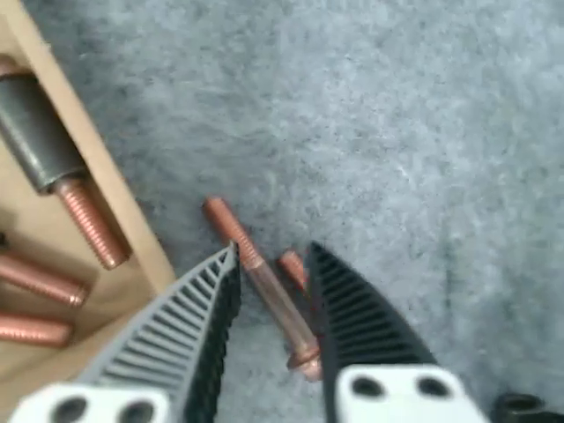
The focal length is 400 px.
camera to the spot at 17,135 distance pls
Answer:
The camera is 114 mm from the spot at 17,135.
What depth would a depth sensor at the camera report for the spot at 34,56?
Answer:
103 mm from the camera.
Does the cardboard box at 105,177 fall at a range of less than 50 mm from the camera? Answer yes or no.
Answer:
No
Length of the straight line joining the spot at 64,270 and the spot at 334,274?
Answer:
Straight line: 85 mm.
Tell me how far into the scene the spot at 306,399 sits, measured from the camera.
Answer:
I'd estimate 145 mm.
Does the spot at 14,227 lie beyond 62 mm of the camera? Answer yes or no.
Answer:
Yes
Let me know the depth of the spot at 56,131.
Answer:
Somewhere near 118 mm.
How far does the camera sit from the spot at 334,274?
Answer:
Roughly 109 mm.
